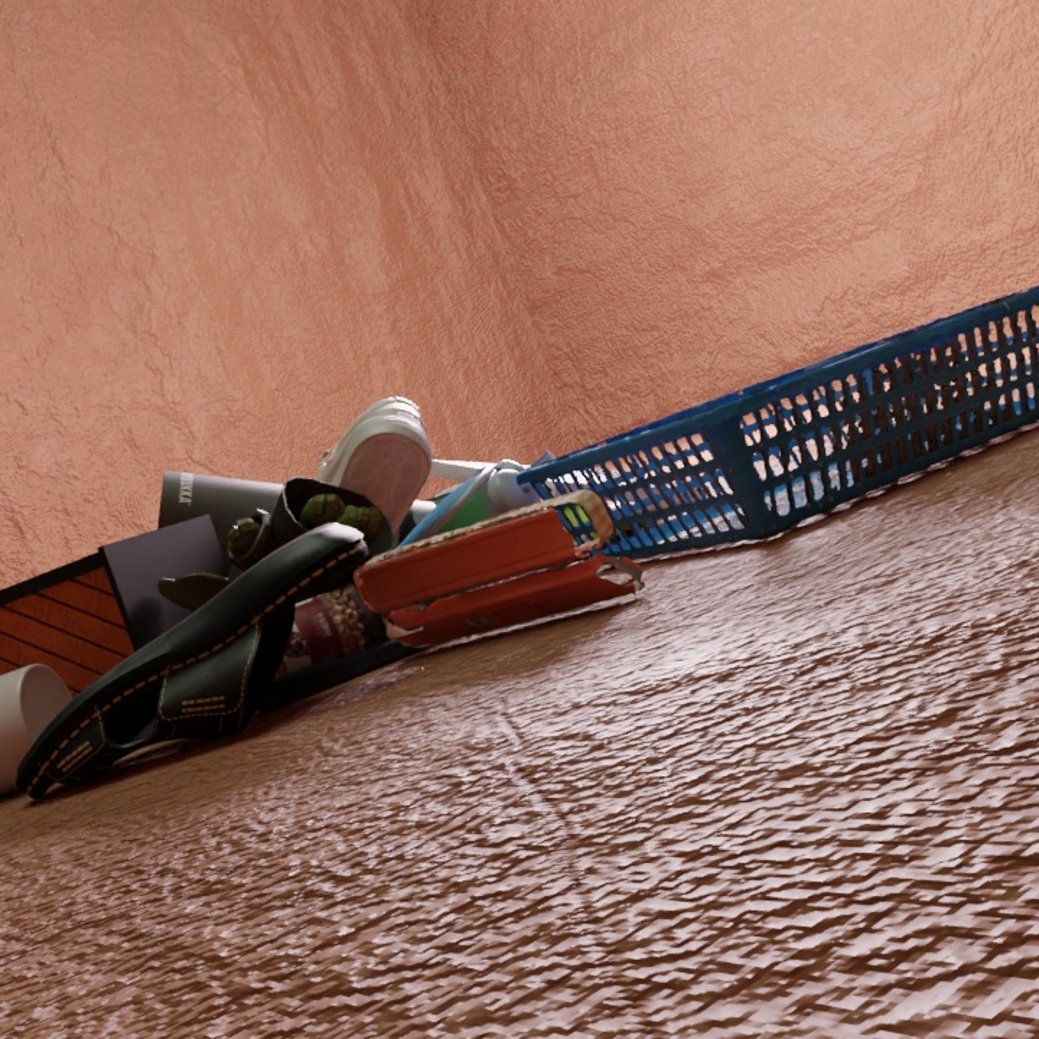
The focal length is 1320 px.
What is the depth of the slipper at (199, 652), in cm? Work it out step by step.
Edge pixels: (31, 798), (367, 553)
True size across the view ~ 25.6 cm
Size in the image = sqrt((367 - 31)**2 + (798 - 553)**2) = 416 px
Distance = focal length * true size / size in the image = 1320 * 25.6 / 416 = 81.2 cm
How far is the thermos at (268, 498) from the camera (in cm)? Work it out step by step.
Edge pixels: (160, 500), (425, 516)
True size across the view ~ 22.8 cm
Size in the image = sqrt((425 - 160)**2 + (516 - 500)**2) = 265 px
Distance = focal length * true size / size in the image = 1320 * 22.8 / 265 = 113.6 cm
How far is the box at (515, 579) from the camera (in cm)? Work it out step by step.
Edge pixels: (364, 603), (613, 524)
True size across the view ~ 15.8 cm
Size in the image = sqrt((613 - 364)**2 + (603 - 524)**2) = 261 px
Distance = focal length * true size / size in the image = 1320 * 15.8 / 261 = 79.9 cm
